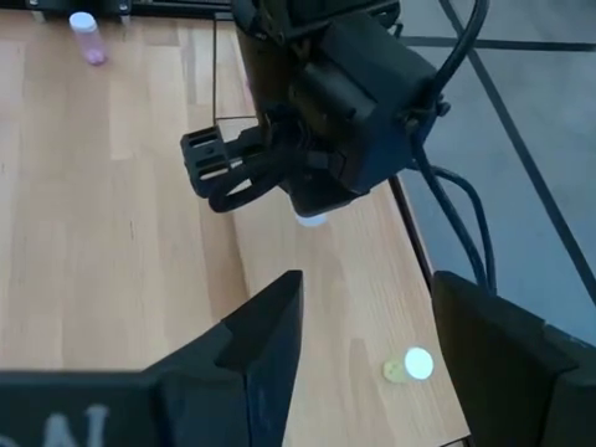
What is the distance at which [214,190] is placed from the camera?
306 mm

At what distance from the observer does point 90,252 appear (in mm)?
444

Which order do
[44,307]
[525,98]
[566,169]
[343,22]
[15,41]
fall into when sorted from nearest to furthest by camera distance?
[343,22]
[44,307]
[15,41]
[566,169]
[525,98]

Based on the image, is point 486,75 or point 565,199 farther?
point 486,75

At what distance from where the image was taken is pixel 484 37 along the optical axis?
222.6cm

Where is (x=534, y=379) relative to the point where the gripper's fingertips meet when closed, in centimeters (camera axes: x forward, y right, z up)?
(-4.9, 1.9, -0.7)

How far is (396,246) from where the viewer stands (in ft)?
1.52

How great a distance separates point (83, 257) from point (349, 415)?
31.8 centimetres

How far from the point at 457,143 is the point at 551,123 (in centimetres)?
66.1

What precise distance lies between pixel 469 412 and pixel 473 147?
77.15 inches

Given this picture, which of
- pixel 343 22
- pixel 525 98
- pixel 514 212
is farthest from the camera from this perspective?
pixel 525 98

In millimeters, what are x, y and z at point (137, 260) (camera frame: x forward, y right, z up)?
(450, -175, -40)

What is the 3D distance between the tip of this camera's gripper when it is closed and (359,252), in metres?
0.35

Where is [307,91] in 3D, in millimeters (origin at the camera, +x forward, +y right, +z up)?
(204, 5, 68)

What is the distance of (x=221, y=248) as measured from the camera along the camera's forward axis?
472mm

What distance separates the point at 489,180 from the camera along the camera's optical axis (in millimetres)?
1763

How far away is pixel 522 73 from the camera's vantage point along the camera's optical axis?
2150mm

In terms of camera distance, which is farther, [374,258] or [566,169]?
[566,169]

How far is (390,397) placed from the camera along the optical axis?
0.39m

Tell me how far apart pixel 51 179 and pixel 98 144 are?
66 millimetres

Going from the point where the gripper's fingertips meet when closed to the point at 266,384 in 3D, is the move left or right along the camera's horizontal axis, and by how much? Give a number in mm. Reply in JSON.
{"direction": "left", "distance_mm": 23}

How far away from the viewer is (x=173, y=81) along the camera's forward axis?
1.850ft

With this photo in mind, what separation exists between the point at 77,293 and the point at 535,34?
112.75 inches

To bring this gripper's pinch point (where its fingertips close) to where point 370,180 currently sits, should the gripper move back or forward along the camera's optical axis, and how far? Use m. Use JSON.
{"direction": "forward", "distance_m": 0.111}

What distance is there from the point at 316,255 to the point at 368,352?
0.12 m

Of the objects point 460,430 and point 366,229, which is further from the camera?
point 366,229

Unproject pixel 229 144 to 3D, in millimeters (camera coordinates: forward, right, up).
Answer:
(321, -54, 63)
